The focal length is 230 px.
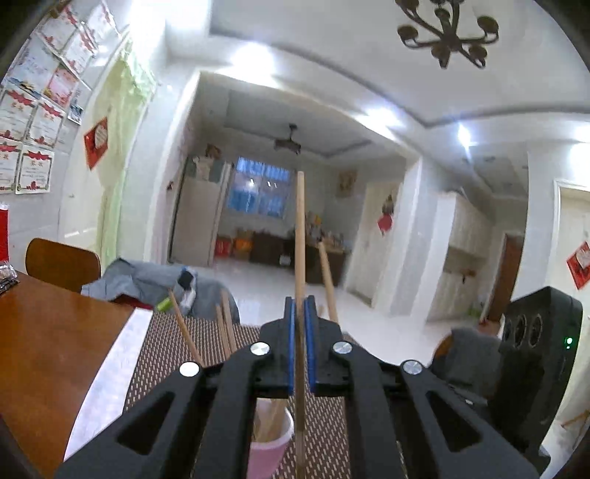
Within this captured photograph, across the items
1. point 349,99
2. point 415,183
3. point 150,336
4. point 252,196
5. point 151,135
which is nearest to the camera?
point 150,336

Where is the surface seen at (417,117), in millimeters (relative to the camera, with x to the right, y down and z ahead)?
(1460, -1550, 2136)

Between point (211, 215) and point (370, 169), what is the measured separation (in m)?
2.928

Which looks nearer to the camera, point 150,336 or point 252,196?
point 150,336

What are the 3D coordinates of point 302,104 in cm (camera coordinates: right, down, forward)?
(7.2, -164.2, 225.8)

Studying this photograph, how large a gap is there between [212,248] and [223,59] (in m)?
2.805

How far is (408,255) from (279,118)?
2.895 metres

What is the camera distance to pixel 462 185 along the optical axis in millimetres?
3162

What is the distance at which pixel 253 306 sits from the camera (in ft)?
8.272

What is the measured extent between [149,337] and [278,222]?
459.8cm

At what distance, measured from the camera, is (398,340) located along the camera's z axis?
2.183 metres

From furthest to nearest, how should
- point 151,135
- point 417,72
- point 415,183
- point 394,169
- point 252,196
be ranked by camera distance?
point 252,196 > point 394,169 > point 415,183 > point 151,135 > point 417,72

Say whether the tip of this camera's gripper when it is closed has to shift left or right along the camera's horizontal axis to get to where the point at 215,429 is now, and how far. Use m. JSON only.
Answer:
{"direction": "left", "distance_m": 0.021}

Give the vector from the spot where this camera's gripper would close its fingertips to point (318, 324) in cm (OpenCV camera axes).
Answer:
(1.0, 0.0, -3.3)

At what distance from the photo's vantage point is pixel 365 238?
3.892 meters

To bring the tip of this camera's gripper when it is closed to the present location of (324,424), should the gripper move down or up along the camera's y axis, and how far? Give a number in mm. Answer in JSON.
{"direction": "down", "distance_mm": 274}

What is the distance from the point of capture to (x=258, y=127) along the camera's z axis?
3.794 meters

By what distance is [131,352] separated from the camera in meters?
0.325

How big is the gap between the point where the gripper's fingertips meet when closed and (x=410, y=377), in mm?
81

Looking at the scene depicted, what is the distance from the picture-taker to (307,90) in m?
2.093

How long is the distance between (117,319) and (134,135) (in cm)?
204.0

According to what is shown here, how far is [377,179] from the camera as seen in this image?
12.184 ft

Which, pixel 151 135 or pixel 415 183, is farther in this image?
pixel 415 183

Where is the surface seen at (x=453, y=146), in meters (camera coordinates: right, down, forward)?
(2.074, -1.324, 2.261)

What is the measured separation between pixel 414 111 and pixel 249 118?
106.15 inches

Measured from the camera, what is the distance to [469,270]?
3180mm

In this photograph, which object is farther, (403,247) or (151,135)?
(403,247)
